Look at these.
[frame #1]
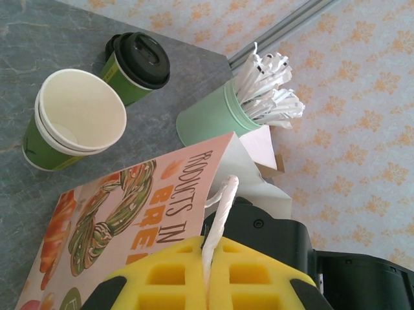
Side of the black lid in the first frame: left.
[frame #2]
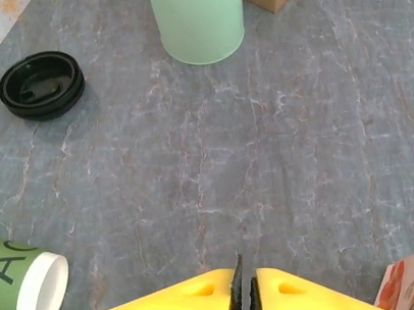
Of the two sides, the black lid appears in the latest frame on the left.
